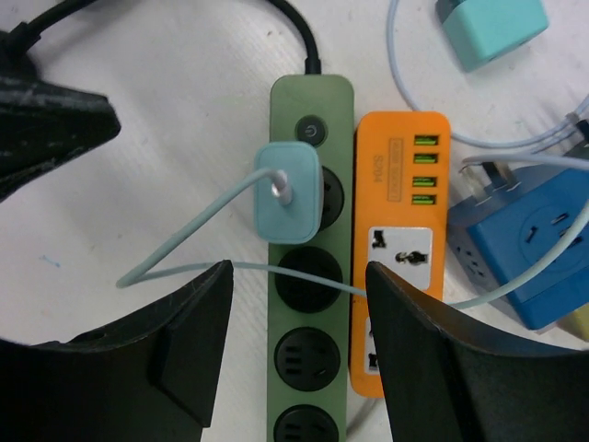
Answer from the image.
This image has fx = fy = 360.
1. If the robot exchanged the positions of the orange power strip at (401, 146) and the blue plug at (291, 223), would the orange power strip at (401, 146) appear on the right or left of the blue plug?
left
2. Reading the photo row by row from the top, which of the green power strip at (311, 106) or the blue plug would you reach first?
the green power strip
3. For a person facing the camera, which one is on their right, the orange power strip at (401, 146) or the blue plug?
the blue plug
